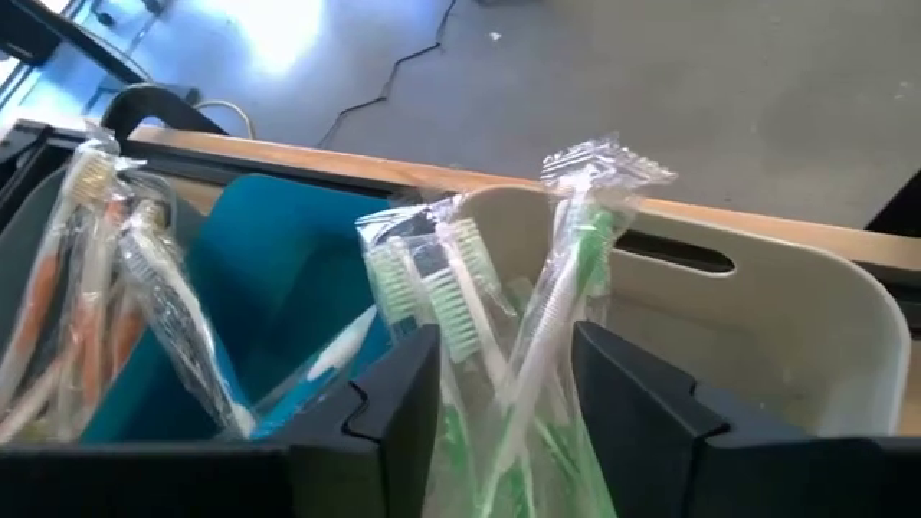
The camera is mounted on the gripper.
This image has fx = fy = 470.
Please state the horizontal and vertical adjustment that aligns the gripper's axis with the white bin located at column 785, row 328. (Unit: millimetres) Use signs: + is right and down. 101, 25
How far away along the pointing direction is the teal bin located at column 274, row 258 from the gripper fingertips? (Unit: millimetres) 163
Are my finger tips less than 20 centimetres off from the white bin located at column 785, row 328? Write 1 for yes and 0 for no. 1
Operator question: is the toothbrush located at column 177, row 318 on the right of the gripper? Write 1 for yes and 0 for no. 0
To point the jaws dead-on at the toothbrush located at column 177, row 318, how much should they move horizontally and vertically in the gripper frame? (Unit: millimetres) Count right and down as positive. -151, 50
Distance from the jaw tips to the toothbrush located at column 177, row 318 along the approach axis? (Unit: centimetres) 10.2
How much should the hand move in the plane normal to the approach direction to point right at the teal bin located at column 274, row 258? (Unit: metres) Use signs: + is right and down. -0.128, 0.041
